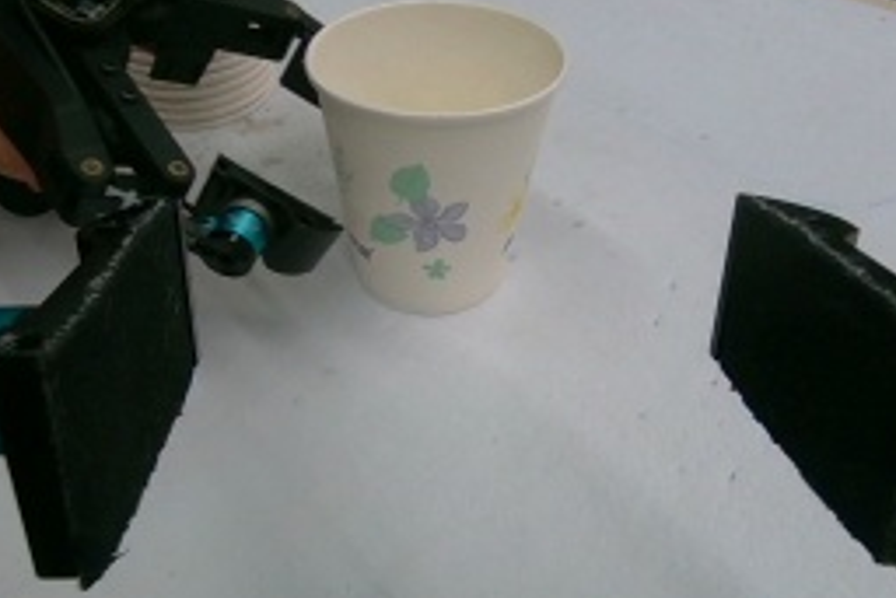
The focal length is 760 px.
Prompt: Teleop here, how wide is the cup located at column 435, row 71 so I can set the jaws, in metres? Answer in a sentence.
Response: The physical width of the cup located at column 435, row 71 comes out to 0.057 m.

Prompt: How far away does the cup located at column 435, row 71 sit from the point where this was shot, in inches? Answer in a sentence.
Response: In this image, the depth of the cup located at column 435, row 71 is roughly 9.7 in.

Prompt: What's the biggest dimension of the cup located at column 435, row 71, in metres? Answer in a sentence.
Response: Physically, the cup located at column 435, row 71 is about 0.099 m in length.

